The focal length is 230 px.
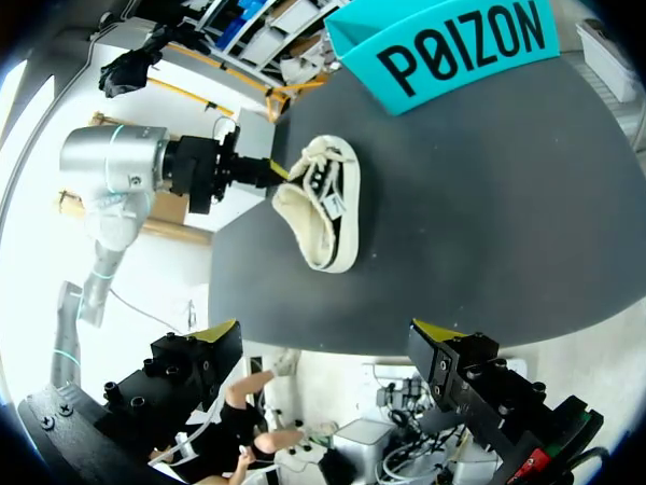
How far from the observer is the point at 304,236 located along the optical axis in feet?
1.21

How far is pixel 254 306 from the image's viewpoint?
1.760 ft

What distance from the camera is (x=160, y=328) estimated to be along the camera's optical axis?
118.3 cm

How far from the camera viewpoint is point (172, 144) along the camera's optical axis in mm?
240

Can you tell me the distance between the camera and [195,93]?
64.18 inches

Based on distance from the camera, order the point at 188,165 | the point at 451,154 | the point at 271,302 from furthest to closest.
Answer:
the point at 271,302 → the point at 451,154 → the point at 188,165

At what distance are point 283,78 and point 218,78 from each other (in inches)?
31.49

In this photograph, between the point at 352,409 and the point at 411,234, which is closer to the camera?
the point at 411,234

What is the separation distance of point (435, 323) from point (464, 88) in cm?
36.6

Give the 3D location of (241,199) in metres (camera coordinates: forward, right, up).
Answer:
(0.602, -0.226, 0.119)

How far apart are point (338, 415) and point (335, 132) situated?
1.43m

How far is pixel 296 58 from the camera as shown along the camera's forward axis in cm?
182.4

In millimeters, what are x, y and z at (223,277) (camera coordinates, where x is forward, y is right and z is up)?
(708, -333, -116)

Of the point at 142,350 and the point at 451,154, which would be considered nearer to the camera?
the point at 451,154

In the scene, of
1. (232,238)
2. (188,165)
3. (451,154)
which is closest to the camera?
(188,165)

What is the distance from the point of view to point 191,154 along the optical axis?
0.24m

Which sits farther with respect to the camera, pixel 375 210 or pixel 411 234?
pixel 375 210

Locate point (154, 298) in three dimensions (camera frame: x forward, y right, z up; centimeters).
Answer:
(120.2, -113.9, -37.0)

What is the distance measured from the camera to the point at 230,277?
2.175 feet

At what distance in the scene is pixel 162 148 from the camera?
22.4 centimetres

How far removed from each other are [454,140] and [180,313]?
5.624ft

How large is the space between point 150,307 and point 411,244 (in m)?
1.60

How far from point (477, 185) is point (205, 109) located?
176.5 cm
